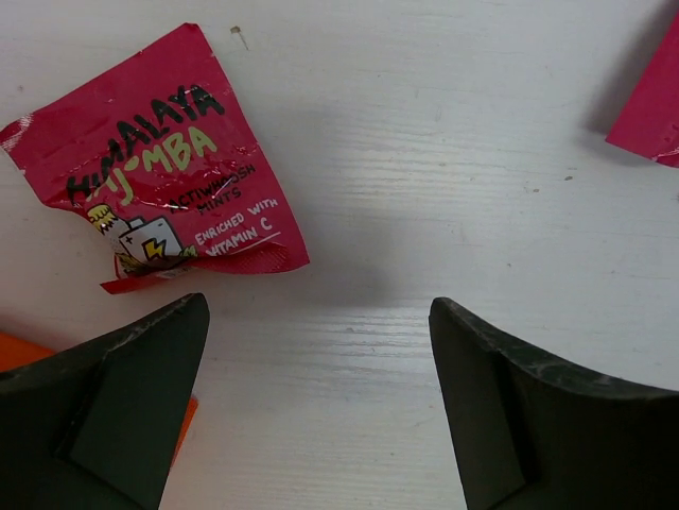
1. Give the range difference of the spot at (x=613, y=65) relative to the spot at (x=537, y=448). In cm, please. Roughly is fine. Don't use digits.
ten centimetres
